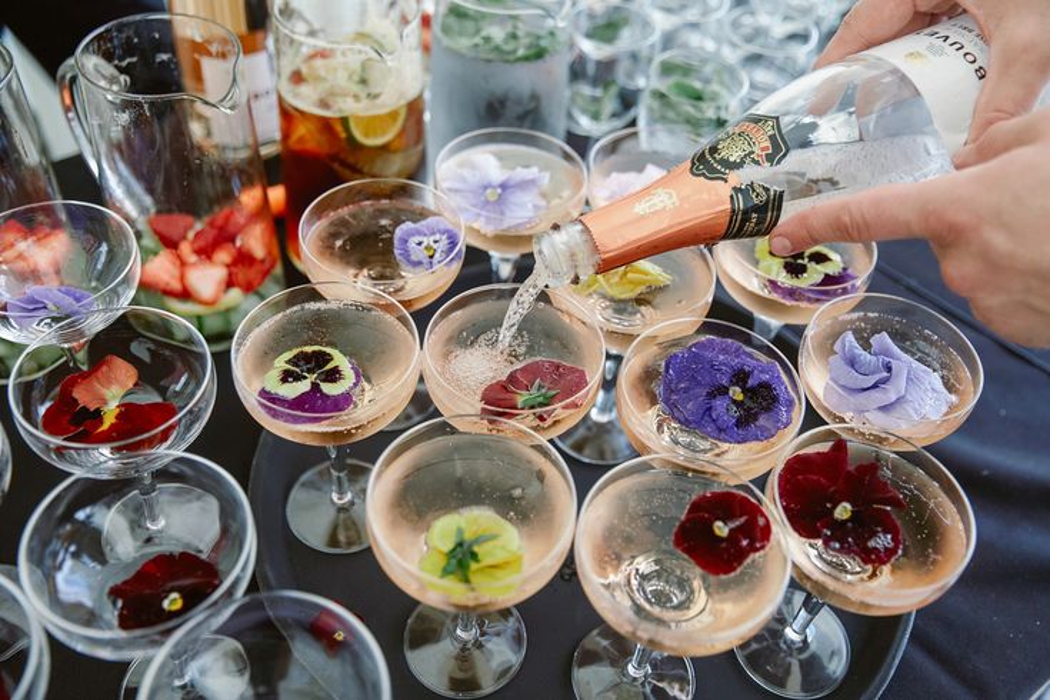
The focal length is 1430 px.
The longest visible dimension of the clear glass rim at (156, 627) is 3.7 in.
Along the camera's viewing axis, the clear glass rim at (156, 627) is 21.0 in out.
